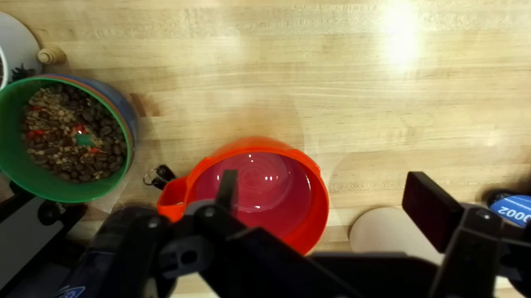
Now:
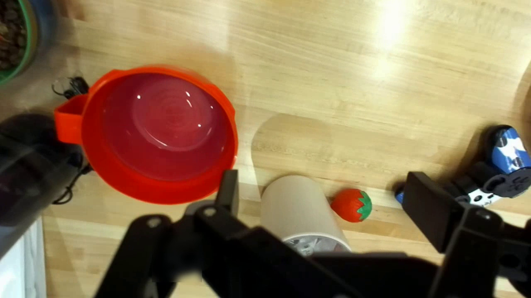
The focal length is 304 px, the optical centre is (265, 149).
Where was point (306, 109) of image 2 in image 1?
[376, 143]
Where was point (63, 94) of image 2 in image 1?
[151, 184]
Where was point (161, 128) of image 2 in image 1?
[241, 193]
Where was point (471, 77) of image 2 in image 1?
out of view
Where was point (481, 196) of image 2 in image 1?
out of view
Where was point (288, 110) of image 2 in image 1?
[357, 148]
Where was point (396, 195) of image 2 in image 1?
[489, 204]
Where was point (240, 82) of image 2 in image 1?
[307, 133]
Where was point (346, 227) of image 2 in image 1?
hidden
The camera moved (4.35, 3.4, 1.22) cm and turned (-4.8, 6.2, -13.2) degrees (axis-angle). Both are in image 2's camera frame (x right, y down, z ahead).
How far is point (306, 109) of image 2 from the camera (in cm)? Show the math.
Match in image 1: (376, 143)
Lens distortion: small
Corrected for the turn = (376, 143) rotated by (4.8, -6.2, 13.2) degrees = (342, 139)
Disparity in x = 342 − 306 = 36 px
Pixels from centre = 342 − 265 = 77 px
Depth = (focal length × move right − pixels from centre × move ahead) ÷ disparity = (304 × 4.35 − 77 × 1.22) ÷ 36 = (1322.4 − 93.94) ÷ 36 = 1228.46 ÷ 36 = 34.1 cm
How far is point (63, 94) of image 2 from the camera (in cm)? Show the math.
Match in image 1: (151, 184)
Lens distortion: small
Corrected for the turn = (151, 184) rotated by (4.8, -6.2, 13.2) degrees = (110, 128)
Disparity in x = 110 − 63 = 47 px
Pixels from centre = 110 − 265 = -155 px
Depth = (focal length × move right − pixels from centre × move ahead) ÷ disparity = (304 × 4.35 − (-155) × 1.22) ÷ 47 = (1322.4 − (-189.1)) ÷ 47 = 1511.5 ÷ 47 = 32.2 cm
